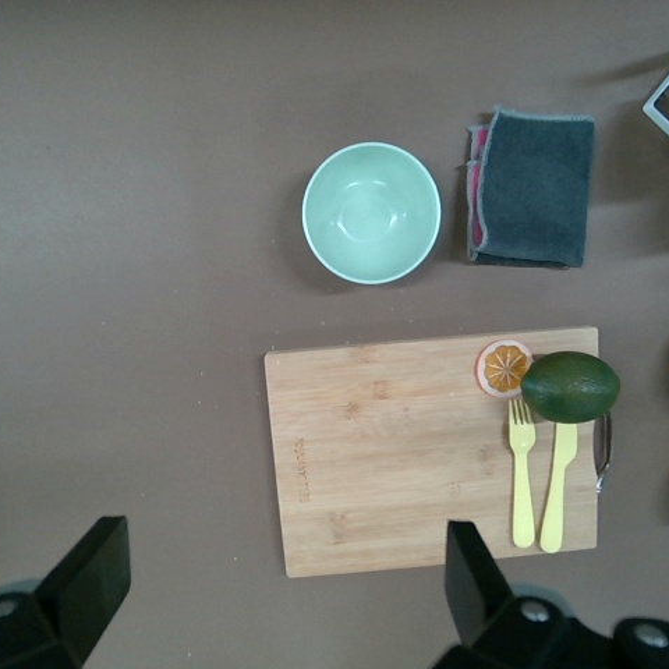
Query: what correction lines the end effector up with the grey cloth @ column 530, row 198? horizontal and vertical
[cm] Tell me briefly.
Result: Roughly 20.2 centimetres right and 14.8 centimetres up.
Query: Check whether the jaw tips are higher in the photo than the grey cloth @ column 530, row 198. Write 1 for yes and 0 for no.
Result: 0.
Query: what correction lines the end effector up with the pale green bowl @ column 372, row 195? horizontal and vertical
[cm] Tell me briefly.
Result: Roughly 5.5 centimetres right and 15.0 centimetres up.
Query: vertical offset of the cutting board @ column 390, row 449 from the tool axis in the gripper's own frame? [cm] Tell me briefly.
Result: It's 9.5 centimetres down.
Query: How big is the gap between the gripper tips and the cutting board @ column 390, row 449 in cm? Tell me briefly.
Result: About 38.5 centimetres from the cutting board.
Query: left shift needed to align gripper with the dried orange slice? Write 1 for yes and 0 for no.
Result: 0
